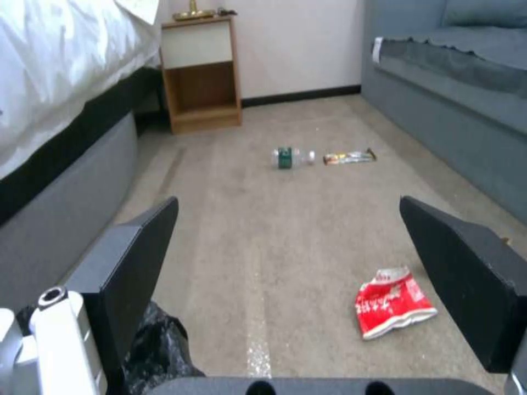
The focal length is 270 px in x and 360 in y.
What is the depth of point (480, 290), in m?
0.09
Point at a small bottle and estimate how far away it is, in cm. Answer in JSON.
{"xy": [286, 157], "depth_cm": 106.6}
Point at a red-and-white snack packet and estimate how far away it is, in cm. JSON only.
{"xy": [390, 302], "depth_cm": 54.7}
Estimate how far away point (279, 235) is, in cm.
77.0
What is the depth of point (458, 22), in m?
1.38
